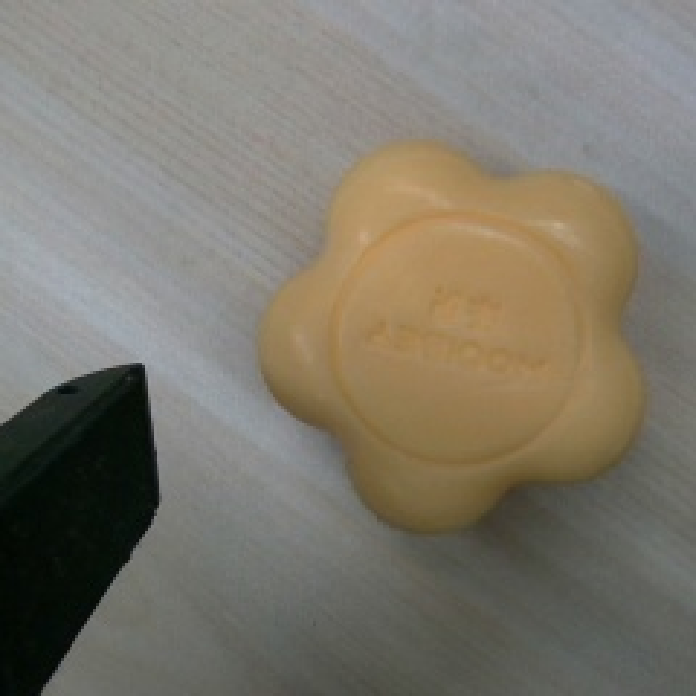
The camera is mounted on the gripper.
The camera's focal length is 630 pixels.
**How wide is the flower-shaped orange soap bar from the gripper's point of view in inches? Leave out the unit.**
2.3

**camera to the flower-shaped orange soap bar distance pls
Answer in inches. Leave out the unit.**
3.8

